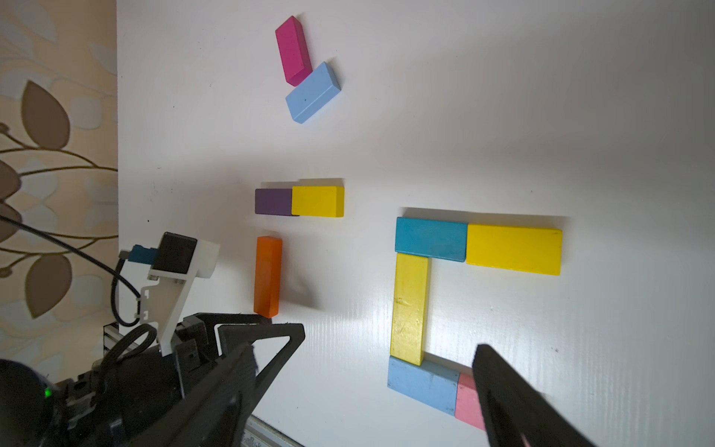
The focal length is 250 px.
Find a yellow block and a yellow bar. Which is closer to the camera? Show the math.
Yellow block: at (502, 247), depth ≈ 18.6 cm
Yellow bar: at (316, 200), depth ≈ 26.3 cm
Depths: 18.6 < 26.3
Closer to the camera: yellow block
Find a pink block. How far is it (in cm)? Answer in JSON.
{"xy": [289, 33], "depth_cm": 27.7}
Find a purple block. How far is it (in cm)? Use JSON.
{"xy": [274, 200], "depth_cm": 29.2}
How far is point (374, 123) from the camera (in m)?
0.245
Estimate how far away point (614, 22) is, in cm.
16.8
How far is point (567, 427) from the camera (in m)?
0.064
